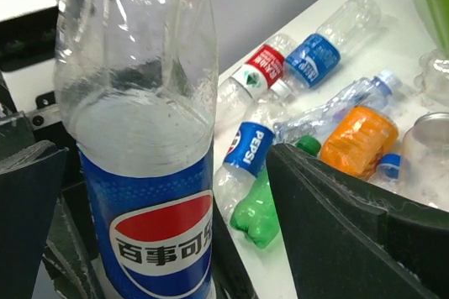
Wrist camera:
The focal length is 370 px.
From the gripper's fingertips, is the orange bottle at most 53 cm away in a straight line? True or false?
true
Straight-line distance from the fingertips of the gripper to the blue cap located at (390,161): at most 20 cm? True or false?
false
